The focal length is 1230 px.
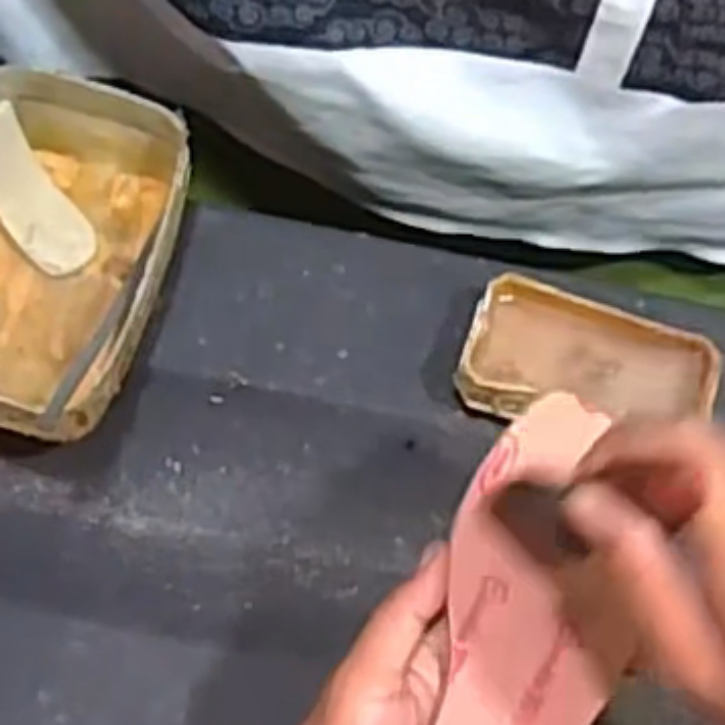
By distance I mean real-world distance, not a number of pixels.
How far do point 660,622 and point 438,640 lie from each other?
138 mm

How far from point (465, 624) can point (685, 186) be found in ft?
1.73

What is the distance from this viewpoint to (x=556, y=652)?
0.49 meters

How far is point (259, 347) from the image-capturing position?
664mm

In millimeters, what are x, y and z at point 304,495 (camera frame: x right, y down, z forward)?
(-32, 73, 664)

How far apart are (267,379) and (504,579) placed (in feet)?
0.69

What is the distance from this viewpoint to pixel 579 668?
491mm

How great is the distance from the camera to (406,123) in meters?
0.86

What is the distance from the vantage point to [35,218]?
0.67 m

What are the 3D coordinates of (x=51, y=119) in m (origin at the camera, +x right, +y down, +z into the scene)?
(-0.170, -0.132, 0.677)

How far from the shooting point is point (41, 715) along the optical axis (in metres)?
0.58

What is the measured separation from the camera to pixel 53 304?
26.24 inches

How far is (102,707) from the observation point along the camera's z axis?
1.922ft

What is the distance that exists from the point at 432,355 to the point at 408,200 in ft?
1.04

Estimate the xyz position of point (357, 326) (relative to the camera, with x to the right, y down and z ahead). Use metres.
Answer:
(-0.003, -0.018, 0.679)

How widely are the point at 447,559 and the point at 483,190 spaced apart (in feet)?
1.65

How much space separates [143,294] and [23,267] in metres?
0.10

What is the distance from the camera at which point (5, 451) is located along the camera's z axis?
2.207ft
